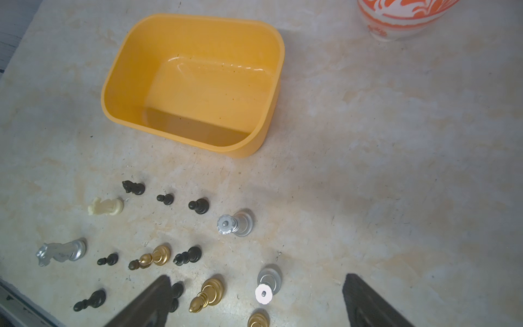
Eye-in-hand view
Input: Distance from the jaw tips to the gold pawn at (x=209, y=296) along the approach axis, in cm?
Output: 7.1cm
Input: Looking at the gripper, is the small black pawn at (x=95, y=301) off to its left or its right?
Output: left
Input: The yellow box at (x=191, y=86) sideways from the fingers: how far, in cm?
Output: left: 11.5cm
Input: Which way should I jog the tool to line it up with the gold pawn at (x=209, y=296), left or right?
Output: left
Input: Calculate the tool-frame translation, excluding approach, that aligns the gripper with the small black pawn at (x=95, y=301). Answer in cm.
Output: left: 23.2cm, then down: 18.2cm
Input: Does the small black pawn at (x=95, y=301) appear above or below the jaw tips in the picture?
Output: below
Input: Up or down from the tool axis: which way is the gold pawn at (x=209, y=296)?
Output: down
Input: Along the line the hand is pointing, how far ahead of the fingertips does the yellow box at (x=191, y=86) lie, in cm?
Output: 27.0cm
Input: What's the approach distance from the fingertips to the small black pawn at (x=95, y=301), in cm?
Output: 9.0cm
